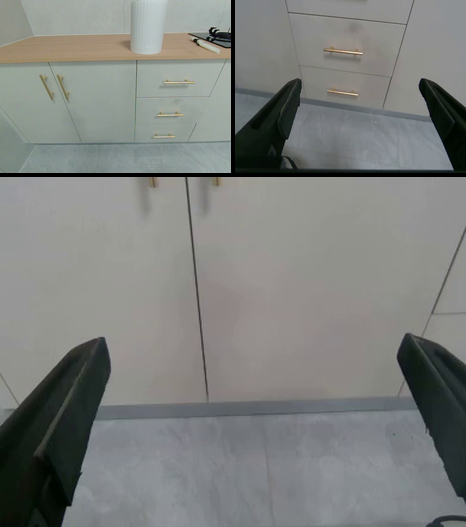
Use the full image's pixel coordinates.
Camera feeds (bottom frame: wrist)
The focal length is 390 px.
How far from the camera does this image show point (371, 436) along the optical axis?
35.31 inches

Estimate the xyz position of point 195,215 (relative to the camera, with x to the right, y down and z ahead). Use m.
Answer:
(-0.053, -0.193, 0.550)

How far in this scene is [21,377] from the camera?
733 mm

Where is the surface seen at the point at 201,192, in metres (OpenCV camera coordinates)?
(-0.043, -0.216, 0.529)

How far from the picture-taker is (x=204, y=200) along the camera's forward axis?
535mm

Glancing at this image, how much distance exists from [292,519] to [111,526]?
0.37 meters

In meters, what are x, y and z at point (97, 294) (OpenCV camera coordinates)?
(-0.222, -0.093, 0.624)

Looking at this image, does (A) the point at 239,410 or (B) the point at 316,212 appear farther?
(A) the point at 239,410

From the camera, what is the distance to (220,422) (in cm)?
93.2

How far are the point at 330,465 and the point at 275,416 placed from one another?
17.3 cm

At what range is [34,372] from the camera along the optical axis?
72.6 cm

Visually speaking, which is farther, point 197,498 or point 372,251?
point 197,498

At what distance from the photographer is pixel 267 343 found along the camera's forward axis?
2.394 feet

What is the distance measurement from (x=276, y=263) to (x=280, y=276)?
1.02 inches

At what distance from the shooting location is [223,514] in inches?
30.82

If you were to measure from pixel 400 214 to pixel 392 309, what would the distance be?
17.8cm

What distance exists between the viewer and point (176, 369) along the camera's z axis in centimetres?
76.0

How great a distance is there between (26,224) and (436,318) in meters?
0.70

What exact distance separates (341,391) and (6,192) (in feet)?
2.30

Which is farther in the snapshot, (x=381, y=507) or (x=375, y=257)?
(x=381, y=507)

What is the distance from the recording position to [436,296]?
675 millimetres
